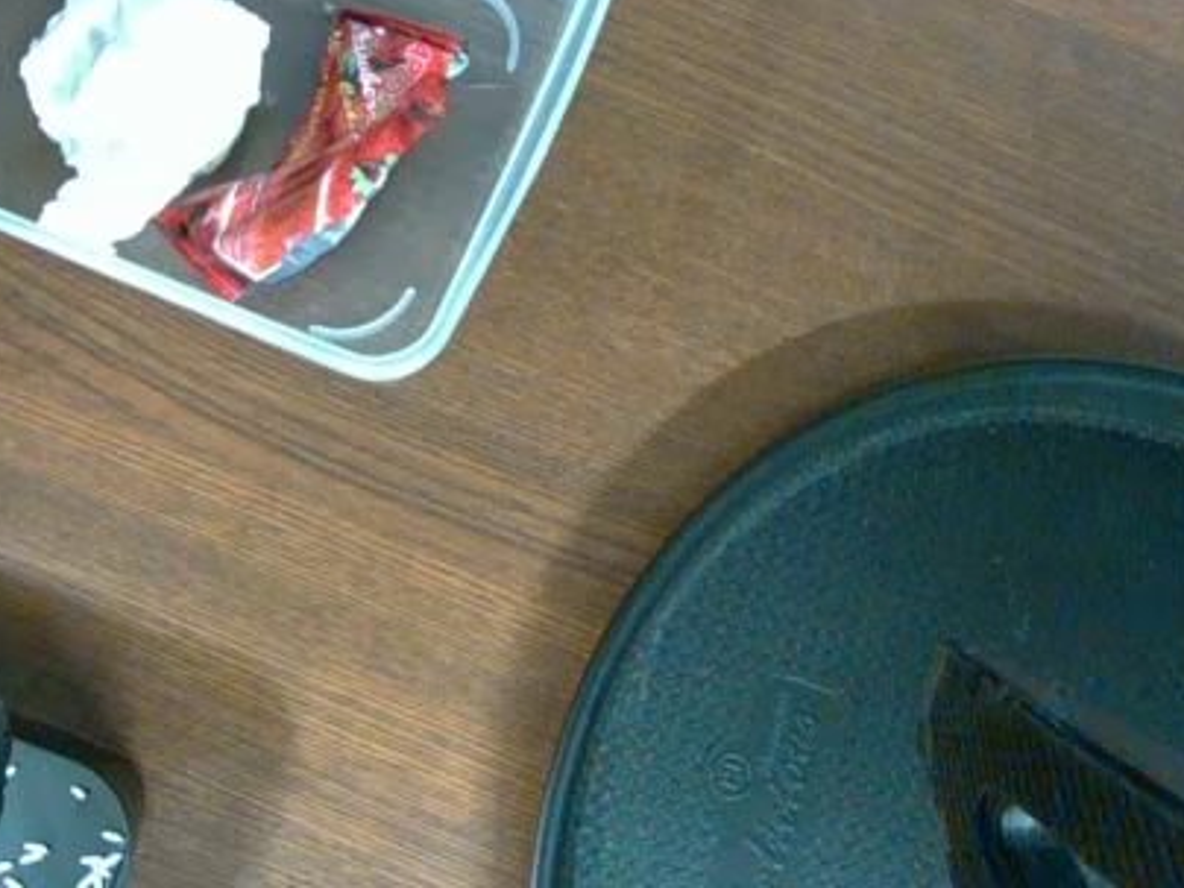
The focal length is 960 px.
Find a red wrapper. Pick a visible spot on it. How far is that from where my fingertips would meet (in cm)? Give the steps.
Where the fingertips would meet: at (461, 699), depth ~ 9.5 cm
Red wrapper: at (256, 227), depth ~ 29.7 cm
Ahead = object depth - fingertip depth = 29.7 - 9.5 = 20.2 cm
Right of the fingertips ~ -6.6 cm
Down from the fingertips ~ -7.6 cm
Total distance = sqrt(ahead**2 + right**2 + down**2) = sqrt(20.2**2 + (-6.6)**2 + (-7.6)**2) = 22.6 cm
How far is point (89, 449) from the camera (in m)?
0.317
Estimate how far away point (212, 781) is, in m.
0.302
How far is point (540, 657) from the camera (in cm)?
31.3
